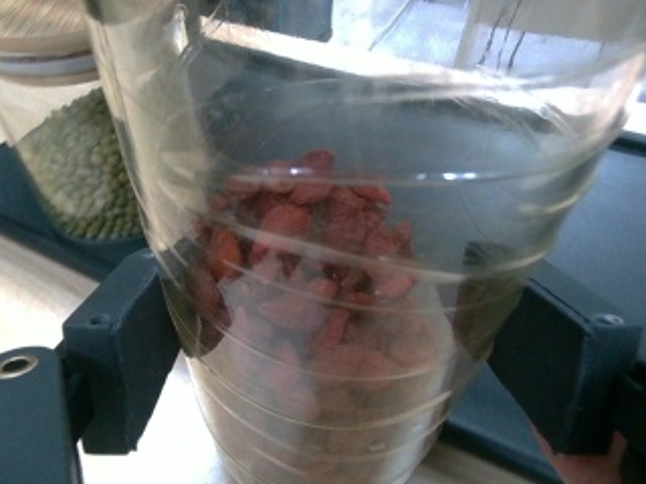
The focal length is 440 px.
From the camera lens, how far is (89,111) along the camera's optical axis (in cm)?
13.7

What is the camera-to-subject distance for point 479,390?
142 mm

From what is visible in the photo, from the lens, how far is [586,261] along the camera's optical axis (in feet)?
0.60

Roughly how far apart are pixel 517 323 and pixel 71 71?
13.6 centimetres

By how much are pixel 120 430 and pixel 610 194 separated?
0.749 ft

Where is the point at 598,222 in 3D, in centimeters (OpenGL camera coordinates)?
(12.0, 0.8, -20.1)

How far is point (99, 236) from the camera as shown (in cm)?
17.2

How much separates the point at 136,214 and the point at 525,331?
0.14 meters

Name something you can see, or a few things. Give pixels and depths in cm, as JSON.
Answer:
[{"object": "lentil jar", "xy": [55, 130], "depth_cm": 13.9}]

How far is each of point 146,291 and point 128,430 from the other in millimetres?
23

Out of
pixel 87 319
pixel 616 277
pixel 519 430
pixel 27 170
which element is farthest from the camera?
pixel 616 277

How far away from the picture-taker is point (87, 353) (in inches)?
2.54

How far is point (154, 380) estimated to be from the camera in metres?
0.08

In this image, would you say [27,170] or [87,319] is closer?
[87,319]

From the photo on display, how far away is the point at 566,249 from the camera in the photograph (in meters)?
0.19

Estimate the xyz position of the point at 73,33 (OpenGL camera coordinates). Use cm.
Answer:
(-6.8, 5.8, -11.5)

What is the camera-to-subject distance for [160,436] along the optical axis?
5.26 inches

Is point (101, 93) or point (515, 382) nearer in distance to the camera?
point (515, 382)
